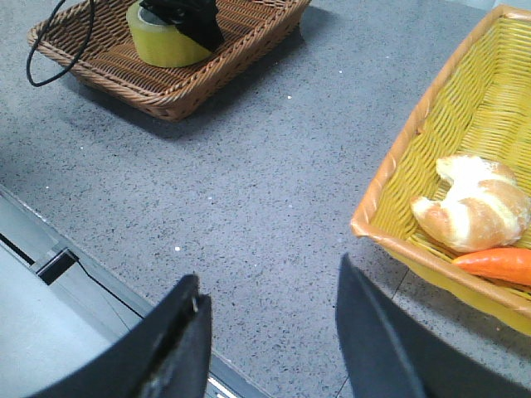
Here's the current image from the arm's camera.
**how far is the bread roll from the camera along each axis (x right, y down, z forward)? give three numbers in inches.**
6.5, 0.8, 12.3

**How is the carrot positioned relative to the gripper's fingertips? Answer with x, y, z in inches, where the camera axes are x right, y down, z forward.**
6.8, 0.9, 7.4

